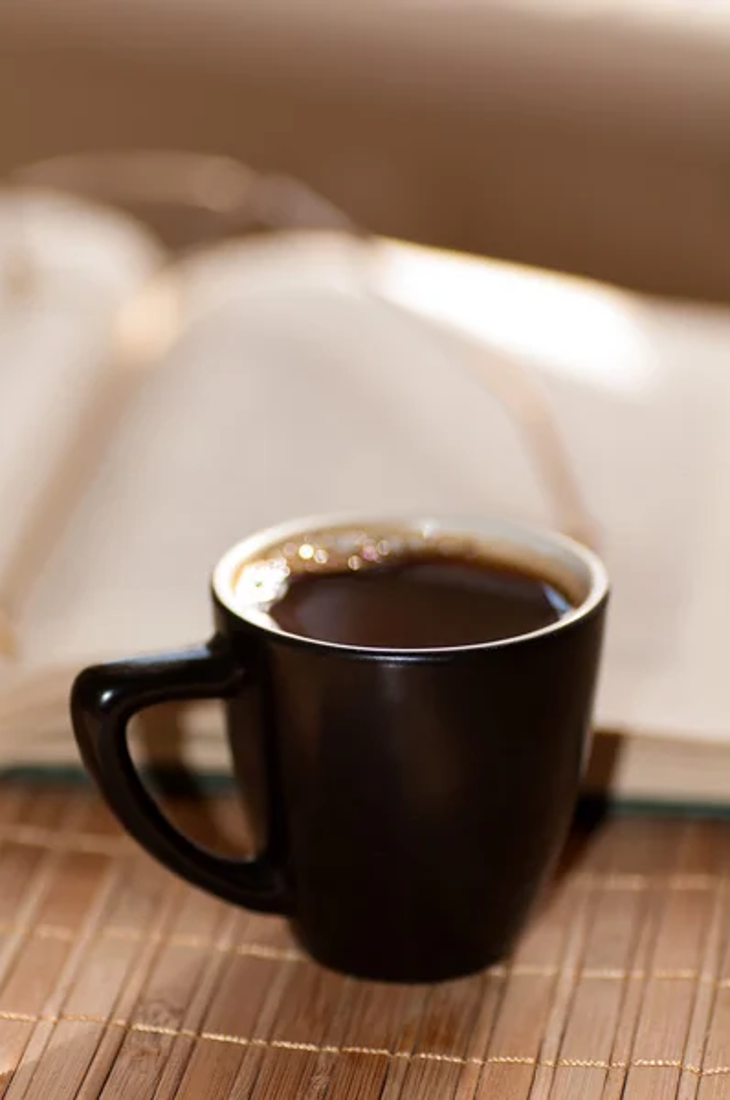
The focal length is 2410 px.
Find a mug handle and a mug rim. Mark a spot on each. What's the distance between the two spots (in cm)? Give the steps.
Mug handle: at (123, 780), depth ≈ 46.5 cm
Mug rim: at (428, 527), depth ≈ 51.4 cm
Difference across the image ≈ 7.8 cm
Depth difference = 51.4 − 46.5 = 4.9 cm
Distance = √(difference across the image² + depth difference²) = √(7.8² + 4.9²) = 9.2 cm
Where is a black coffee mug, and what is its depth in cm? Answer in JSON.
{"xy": [376, 767], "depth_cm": 46.0}
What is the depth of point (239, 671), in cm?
46.5
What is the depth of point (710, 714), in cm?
51.6
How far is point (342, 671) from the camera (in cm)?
45.2
